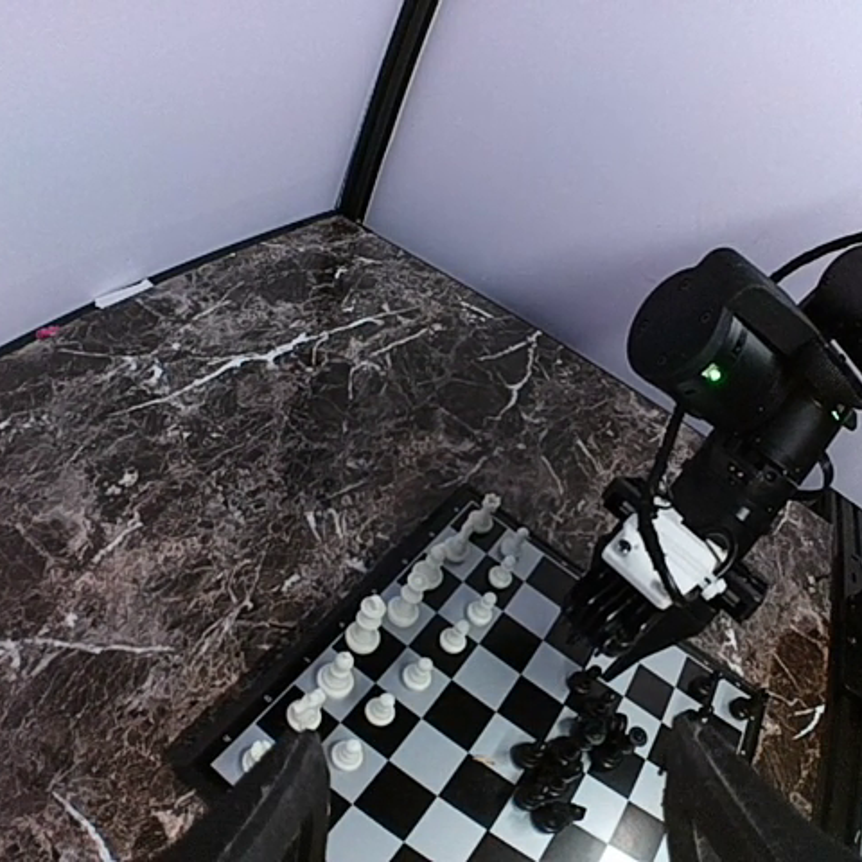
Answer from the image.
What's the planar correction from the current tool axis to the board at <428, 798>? 3.0 centimeters left, 19.4 centimeters down
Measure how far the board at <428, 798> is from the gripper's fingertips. 22.7 centimeters
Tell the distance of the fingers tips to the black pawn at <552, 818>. 24.5 centimeters
